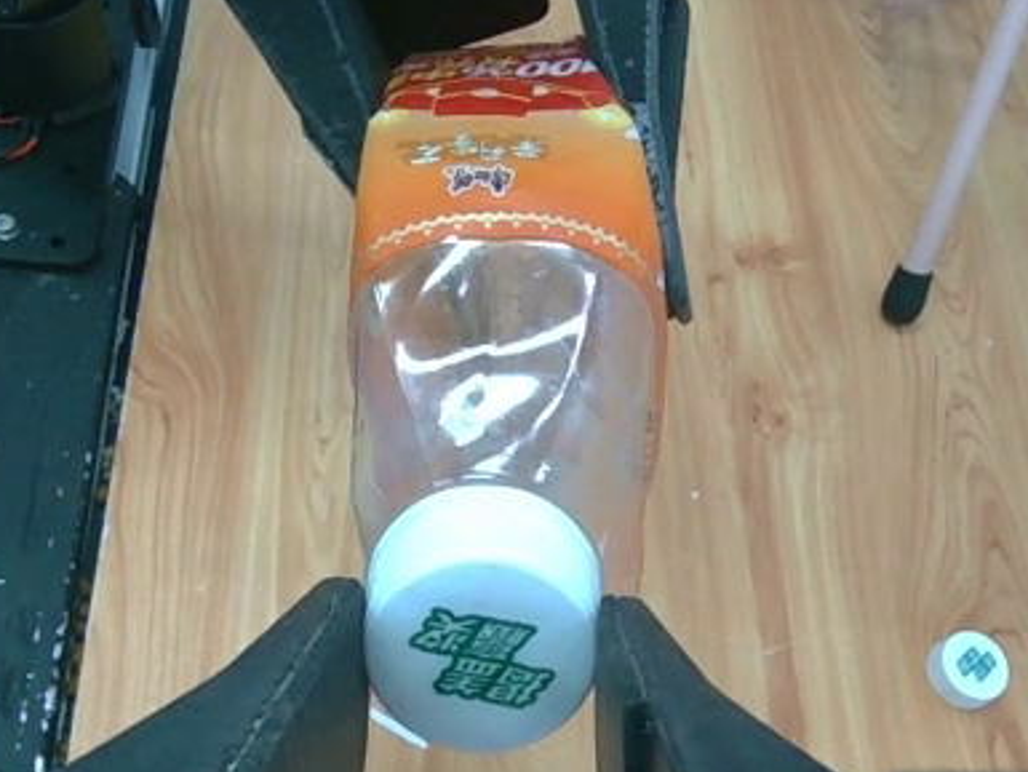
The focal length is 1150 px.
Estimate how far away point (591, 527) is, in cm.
16.1
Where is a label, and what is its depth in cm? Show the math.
Pixel: (503, 142)
Opposite edges: (363, 156), (648, 181)
Size in the image = sqrt((648 - 363)^2 + (181 - 156)^2) = 286 px
Actual size ≈ 4.4 cm
Depth = focal length * actual size / size in the image = 1150 * 4.4 / 286 = 17.7 cm
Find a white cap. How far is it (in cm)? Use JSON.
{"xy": [479, 570], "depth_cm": 13.2}
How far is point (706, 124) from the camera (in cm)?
58.7
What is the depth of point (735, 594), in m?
0.469
